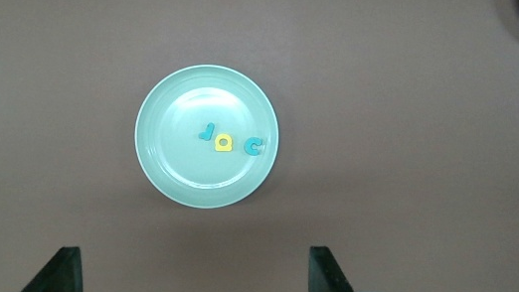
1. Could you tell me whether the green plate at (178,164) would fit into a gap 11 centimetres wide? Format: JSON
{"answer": false}
